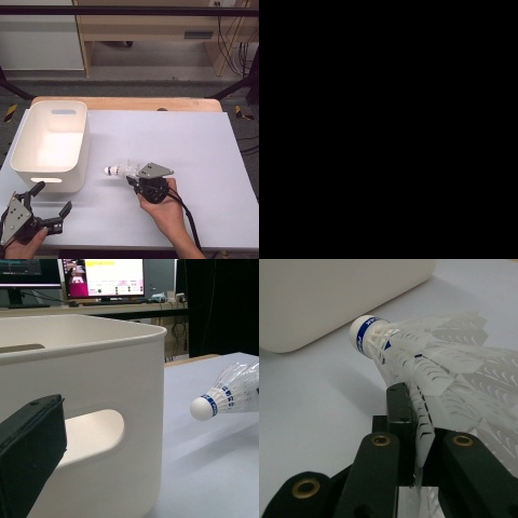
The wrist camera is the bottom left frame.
Question: 70 mm — is the bin at pixel (99, 367) closer than that to the camera? (yes/no)
Answer: No.

Question: When you look at this photo, can you tell me which of the two, the spot at (52, 290) or the spot at (249, 388), is positioned farther away from the camera that took it?
Answer: The spot at (52, 290).

Question: Which is further off, the shuttlecock at pixel (228, 395) or the spot at (130, 313)?
Answer: The spot at (130, 313).

